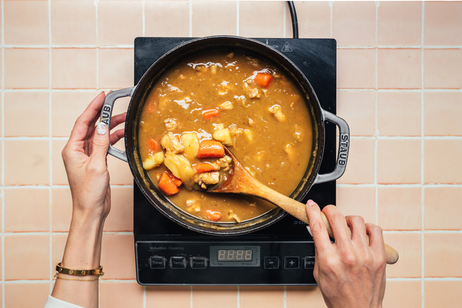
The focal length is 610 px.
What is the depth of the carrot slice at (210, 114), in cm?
90.1
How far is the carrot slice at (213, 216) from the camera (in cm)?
90.6
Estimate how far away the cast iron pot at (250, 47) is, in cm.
88.6
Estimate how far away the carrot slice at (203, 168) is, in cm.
89.8
